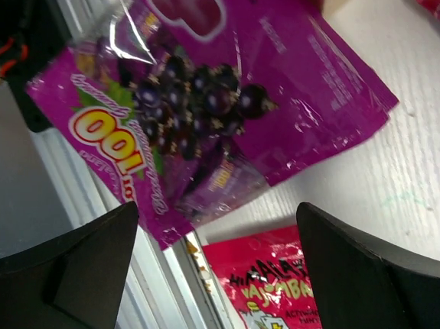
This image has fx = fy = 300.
**Question:** How far away does the purple pouch located at x=222, y=100 sit from the point where this was shot, in cm? Write numbers in words.
**Answer:** fourteen centimetres

**Question:** How far away does the spot at pixel x=147, y=272 sit from the point where this was shot, in cm? Write numbers in words.
**Answer:** twenty-six centimetres

**Question:** How far away does the spot at pixel x=279, y=210 sit from the point where this was shot, in cm? Write numbers in words.
**Answer:** twenty-one centimetres

